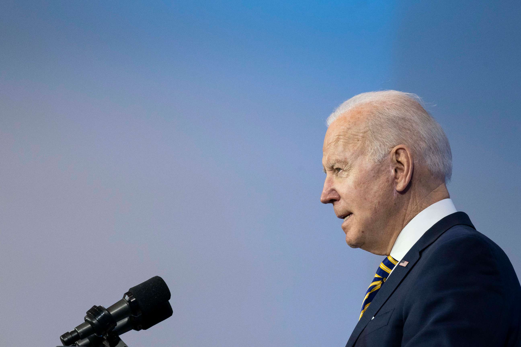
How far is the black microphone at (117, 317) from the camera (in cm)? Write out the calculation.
Opposite edges: (63, 345), (170, 293)
Actual span across the line of sight ≈ 17.3 cm
Span in pixels = √((170 - 63)² + (345 - 293)²) = 119 px
Focal length ≈ 3910 px
Distance = focal length · actual span / span in pixels = 3910 · 17.3 / 119 = 568.4 cm
